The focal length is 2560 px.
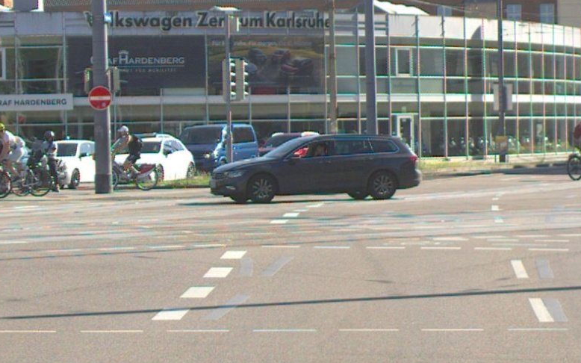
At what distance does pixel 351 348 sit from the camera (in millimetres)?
19275

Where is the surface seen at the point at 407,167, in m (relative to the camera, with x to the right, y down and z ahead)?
(2.59, -0.30, 56.74)

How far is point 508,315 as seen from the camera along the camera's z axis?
2296cm

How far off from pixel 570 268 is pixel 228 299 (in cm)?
591

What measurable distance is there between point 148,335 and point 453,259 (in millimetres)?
10733

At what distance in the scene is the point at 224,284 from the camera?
26876 millimetres

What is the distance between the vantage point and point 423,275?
2795cm

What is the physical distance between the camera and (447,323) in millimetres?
21710

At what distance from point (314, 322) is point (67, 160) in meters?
42.4

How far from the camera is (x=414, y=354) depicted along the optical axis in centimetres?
1869

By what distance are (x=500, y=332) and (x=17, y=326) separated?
4.04m

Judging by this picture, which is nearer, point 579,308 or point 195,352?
point 195,352

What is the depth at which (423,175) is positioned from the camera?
56983 millimetres

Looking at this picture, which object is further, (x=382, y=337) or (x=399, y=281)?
(x=399, y=281)

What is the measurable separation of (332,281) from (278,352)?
8559mm

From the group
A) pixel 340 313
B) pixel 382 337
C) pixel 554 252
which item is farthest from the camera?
pixel 554 252

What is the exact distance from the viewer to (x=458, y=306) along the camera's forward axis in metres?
23.9

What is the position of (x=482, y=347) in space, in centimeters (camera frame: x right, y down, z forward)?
(145, 125, 1936)

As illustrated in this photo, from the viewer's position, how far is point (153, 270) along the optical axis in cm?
2862

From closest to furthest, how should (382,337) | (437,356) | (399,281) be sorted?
(437,356), (382,337), (399,281)

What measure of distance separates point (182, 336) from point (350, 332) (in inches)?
54.9

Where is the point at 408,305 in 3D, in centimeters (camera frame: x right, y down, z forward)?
(110, 115, 2389)
